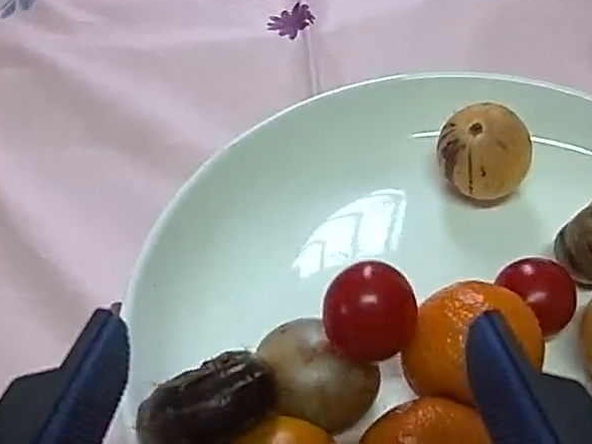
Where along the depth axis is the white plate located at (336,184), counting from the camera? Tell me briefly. I'd estimate 27.2 cm.
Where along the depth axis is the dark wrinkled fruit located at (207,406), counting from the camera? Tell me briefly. I'd estimate 15.5 cm.
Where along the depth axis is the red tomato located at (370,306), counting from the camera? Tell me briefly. I'd estimate 17.0 cm.
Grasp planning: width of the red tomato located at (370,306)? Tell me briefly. About 2.7 cm, judging by the image.
